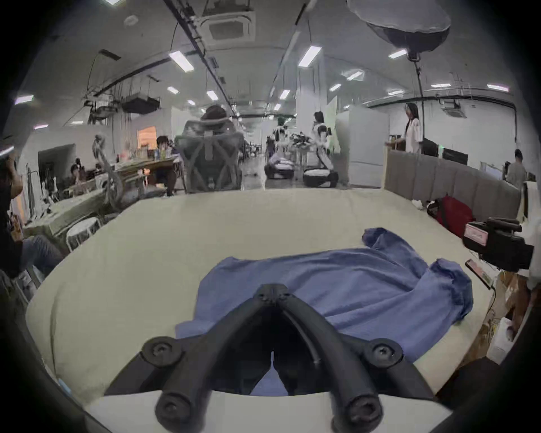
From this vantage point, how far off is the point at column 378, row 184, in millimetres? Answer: About 2991 mm.
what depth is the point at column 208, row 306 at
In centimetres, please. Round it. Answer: Somewhere near 26 cm.
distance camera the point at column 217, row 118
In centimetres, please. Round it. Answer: Estimated at 95 cm.
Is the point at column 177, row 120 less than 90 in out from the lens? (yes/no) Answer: no
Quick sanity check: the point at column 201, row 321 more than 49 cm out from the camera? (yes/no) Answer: no
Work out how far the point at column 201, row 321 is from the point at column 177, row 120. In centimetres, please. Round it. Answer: My estimate is 741 cm.
